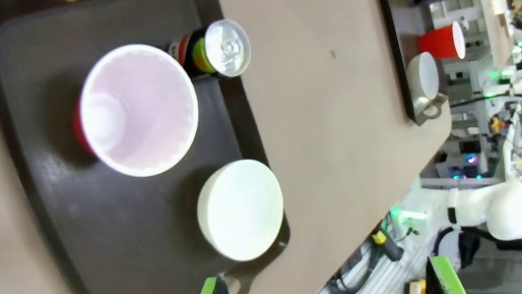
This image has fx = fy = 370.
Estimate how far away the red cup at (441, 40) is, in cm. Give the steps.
True size: about 8.0 cm
Opposite edges: (441, 27), (441, 58)
Size in pixels = 58 - 27 = 31 px
Distance = focal length * true size / size in pixels = 370 * 8.0 / 31 = 95.5 cm
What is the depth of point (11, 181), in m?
0.245
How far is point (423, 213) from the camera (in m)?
1.060
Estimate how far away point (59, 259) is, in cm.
26.5
